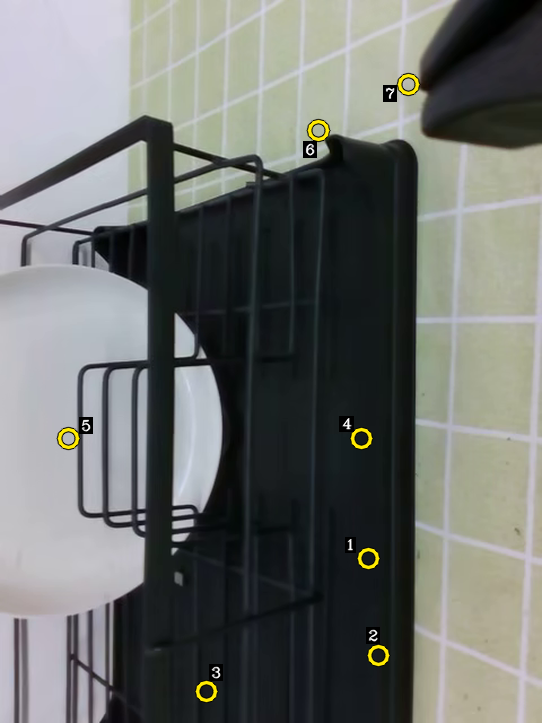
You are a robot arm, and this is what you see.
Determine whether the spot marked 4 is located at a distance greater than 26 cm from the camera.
yes
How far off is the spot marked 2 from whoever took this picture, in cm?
33.0 cm
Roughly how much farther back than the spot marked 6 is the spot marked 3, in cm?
6.1 cm
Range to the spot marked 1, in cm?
33.7 cm
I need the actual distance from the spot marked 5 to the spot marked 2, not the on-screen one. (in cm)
22.5 cm
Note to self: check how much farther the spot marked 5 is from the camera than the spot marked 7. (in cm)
9.5 cm
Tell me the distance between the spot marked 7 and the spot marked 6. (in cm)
6.6 cm
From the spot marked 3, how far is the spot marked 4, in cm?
21.9 cm
